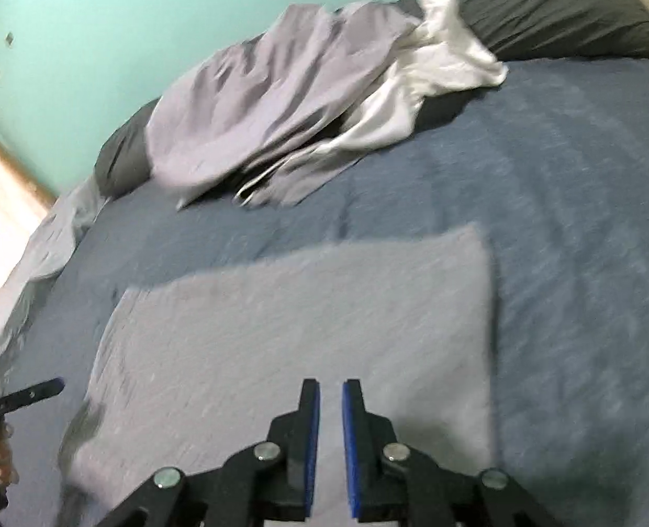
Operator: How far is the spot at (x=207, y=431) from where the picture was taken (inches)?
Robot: Approximately 9.2 in.
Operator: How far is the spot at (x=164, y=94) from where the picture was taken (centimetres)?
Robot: Roughly 60.9 cm from the viewpoint.
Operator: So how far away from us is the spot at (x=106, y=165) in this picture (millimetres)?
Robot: About 947 mm from the camera.
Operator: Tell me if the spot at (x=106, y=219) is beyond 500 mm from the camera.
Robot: yes
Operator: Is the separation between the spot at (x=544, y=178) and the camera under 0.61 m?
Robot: yes
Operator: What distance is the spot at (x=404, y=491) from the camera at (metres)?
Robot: The spot at (x=404, y=491) sits about 0.063 m away.
